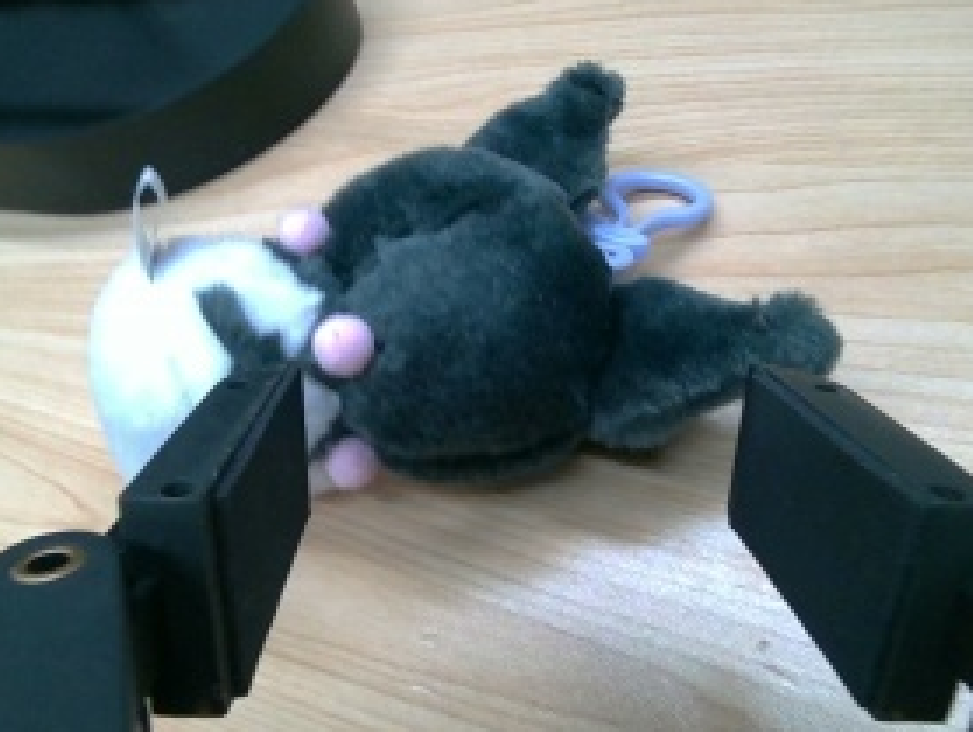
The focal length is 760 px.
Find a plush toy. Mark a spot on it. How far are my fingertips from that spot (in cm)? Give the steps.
Where the fingertips would meet: at (517, 432), depth ≈ 11.2 cm
Plush toy: at (488, 355), depth ≈ 13.5 cm
Ahead = object depth - fingertip depth = 13.5 - 11.2 = 2.3 cm
Right of the fingertips ≈ -0.3 cm
Down from the fingertips ≈ -1.2 cm
Straight-line distance = sqrt(ahead^2 + right^2 + down^2) = sqrt(2.3^2 + (-0.3)^2 + (-1.2)^2) = 2.6 cm
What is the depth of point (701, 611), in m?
0.134
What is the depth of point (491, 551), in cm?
14.9
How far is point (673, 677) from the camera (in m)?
0.128
